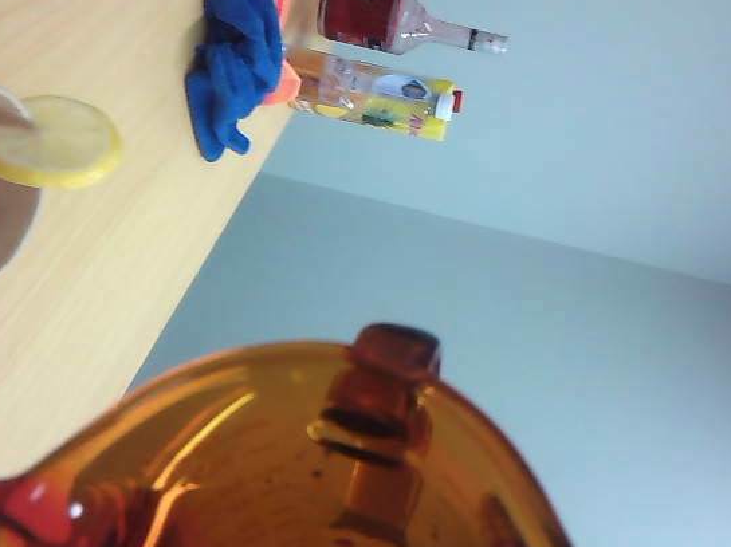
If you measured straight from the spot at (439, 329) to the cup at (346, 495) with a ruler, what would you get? 2.04 m
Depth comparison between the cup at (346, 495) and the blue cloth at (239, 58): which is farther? the blue cloth
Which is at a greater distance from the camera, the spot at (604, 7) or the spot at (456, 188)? the spot at (456, 188)
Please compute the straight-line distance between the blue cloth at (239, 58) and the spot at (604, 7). 1.50 m
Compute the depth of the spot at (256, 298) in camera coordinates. 2.11 m
